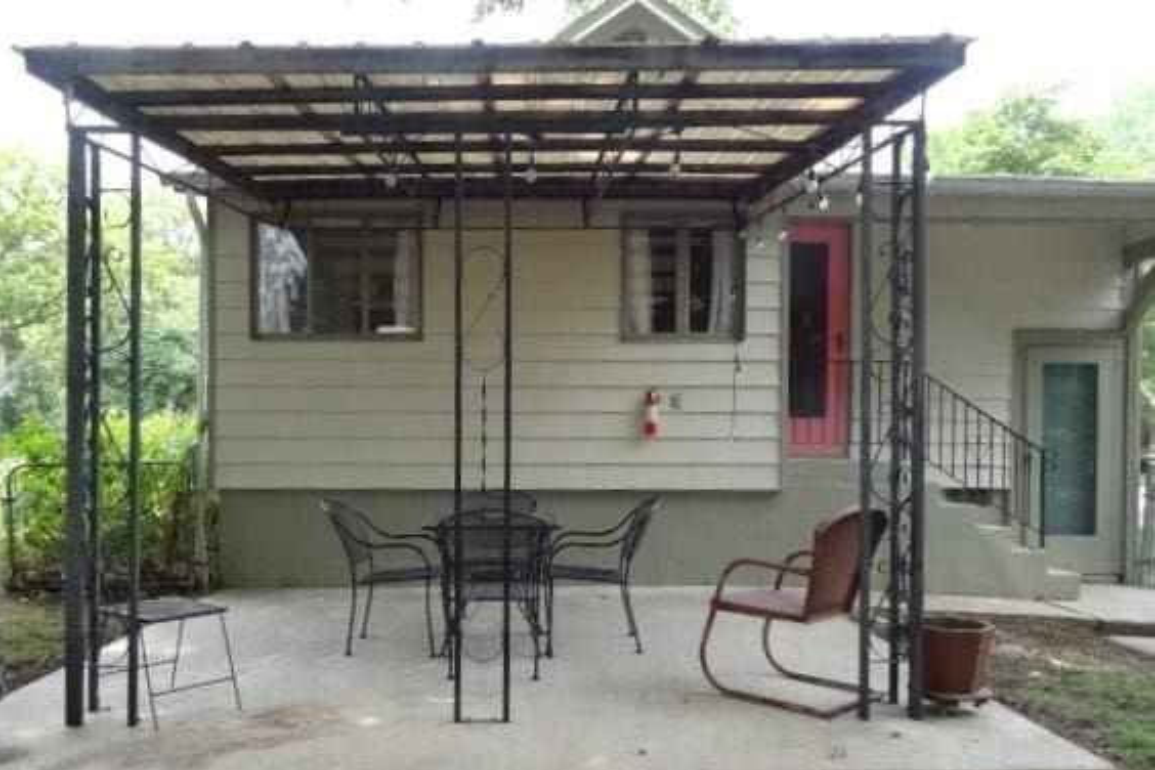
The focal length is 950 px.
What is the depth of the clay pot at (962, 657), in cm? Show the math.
Edge pixels: (957, 615), (957, 700)
Real size ≈ 32.9 cm
Size in pixels = 700 - 615 = 85 px
Depth = focal length · real size / size in pixels = 950 · 32.9 / 85 = 367.7 cm
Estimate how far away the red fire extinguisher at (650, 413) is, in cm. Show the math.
Edge pixels: (651, 388), (650, 438)
Real size ≈ 35.3 cm
Size in pixels = √((651 - 650)² + (438 - 388)²) = 50 px
Depth = focal length · real size / size in pixels = 950 · 35.3 / 50 = 670.7 cm
